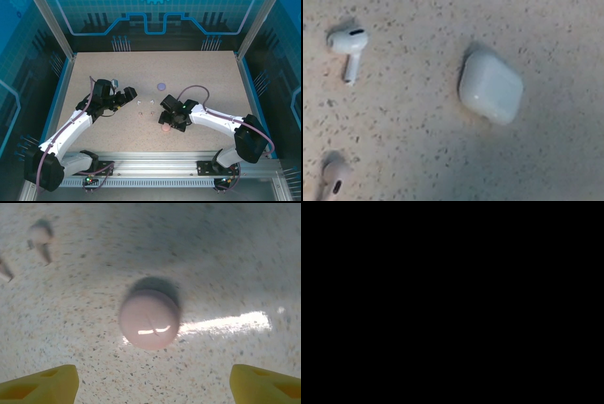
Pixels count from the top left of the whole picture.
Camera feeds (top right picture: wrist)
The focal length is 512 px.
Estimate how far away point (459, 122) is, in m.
0.370
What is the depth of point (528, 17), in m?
0.436
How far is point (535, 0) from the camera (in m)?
0.443
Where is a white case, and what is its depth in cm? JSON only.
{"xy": [490, 87], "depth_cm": 36.3}
